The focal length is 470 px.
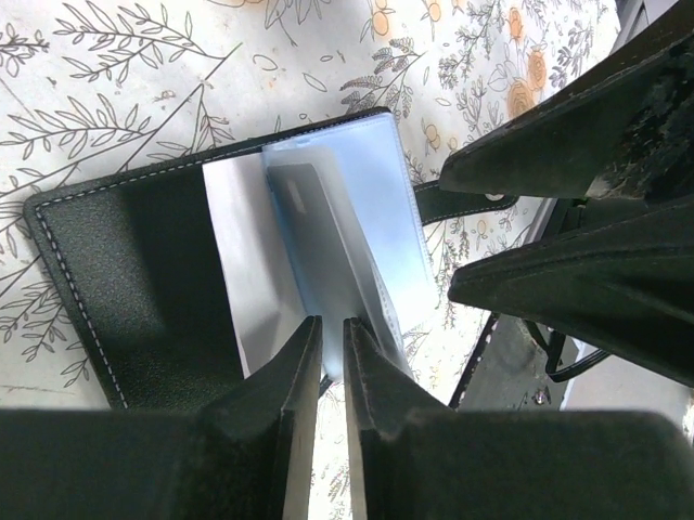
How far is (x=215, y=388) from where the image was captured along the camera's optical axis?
163 mm

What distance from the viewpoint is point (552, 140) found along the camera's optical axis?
0.502ft

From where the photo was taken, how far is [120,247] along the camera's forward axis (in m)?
0.139

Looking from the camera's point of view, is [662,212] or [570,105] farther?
[570,105]

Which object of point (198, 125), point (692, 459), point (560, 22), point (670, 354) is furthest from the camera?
point (560, 22)

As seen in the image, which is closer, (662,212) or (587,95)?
(662,212)

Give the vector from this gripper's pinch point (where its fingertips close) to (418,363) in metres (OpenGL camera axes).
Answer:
(0.042, -0.034, -0.094)

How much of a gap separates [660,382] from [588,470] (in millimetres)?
653

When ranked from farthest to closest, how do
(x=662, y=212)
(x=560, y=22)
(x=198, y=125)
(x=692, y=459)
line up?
(x=560, y=22) → (x=198, y=125) → (x=662, y=212) → (x=692, y=459)

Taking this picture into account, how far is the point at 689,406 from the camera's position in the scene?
0.672 meters

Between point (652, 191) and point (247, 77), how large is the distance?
0.507 ft

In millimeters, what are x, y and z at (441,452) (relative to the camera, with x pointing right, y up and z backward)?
(7, -15, -36)

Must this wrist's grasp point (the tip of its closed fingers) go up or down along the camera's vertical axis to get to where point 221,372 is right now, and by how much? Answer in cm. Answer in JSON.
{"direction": "down", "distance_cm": 2.0}

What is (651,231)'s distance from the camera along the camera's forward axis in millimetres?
109

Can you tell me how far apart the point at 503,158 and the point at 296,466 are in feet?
0.393

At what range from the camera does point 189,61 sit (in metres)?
0.157

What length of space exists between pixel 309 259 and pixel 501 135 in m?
0.076

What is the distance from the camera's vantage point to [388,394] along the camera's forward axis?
8.4cm

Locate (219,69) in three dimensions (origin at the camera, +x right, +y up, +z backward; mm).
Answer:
(-45, 67, -164)

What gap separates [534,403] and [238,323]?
0.244 meters

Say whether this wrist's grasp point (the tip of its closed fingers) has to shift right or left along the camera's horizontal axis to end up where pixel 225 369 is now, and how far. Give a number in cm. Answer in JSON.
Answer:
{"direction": "left", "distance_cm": 3.9}

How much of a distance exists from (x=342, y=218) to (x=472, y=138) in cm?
16.0

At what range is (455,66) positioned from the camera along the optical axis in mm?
266

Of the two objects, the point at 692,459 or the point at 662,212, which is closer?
the point at 692,459

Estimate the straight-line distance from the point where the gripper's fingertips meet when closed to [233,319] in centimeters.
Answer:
3.7

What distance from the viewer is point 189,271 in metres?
0.154

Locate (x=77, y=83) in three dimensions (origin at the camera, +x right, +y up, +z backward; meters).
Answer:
(-0.078, 0.051, -0.133)
